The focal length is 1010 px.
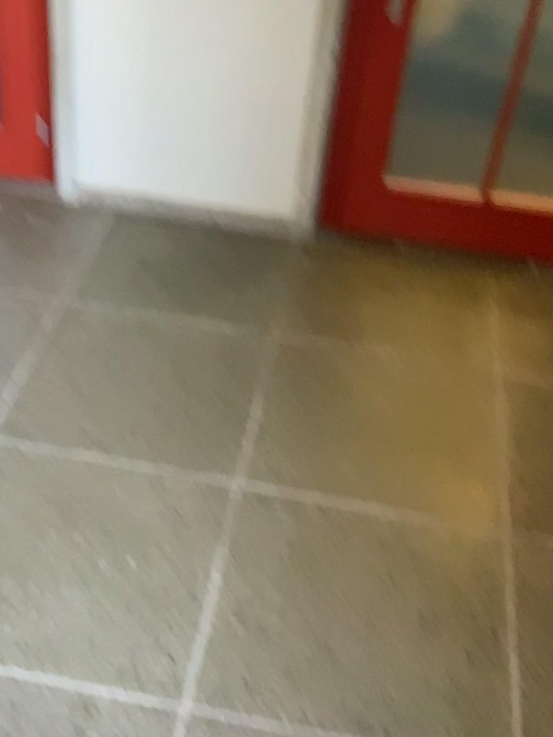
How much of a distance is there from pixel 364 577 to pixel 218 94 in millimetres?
1816

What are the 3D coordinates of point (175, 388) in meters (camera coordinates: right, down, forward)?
(-0.31, 0.06, 3.07)

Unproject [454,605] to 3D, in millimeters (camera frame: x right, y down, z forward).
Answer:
(436, 579, 2566)

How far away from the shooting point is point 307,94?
349 cm

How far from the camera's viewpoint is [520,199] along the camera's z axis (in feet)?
12.2

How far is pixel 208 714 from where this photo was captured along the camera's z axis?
2271mm

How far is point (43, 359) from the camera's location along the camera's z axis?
3.11 metres

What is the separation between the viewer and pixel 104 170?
12.4ft

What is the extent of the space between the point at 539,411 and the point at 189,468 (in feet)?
3.62

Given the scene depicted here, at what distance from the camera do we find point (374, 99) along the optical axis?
3509 mm

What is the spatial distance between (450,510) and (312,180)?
56.2 inches

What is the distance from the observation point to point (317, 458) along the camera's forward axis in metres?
2.90

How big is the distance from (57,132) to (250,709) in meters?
2.32

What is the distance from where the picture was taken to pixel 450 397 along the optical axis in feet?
10.4

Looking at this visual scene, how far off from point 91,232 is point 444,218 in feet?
4.34

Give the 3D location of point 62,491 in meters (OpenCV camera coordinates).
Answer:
(-0.57, 0.33, 2.71)

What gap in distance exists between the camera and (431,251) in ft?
12.5
